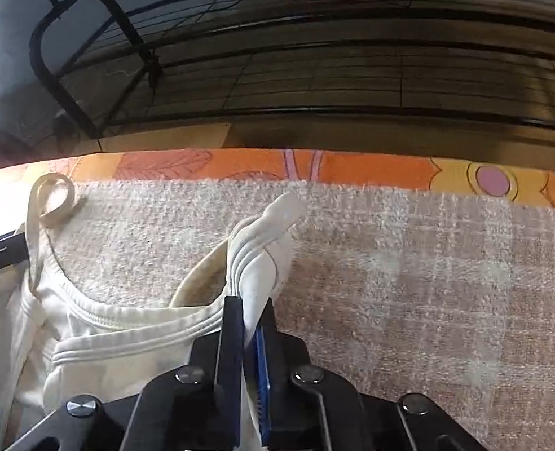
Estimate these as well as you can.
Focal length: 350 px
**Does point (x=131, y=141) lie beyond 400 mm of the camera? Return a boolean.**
true

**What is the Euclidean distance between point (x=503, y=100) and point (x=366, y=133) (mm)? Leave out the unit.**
291

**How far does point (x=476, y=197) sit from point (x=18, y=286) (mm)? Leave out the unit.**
263

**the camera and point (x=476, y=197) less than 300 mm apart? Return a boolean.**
true

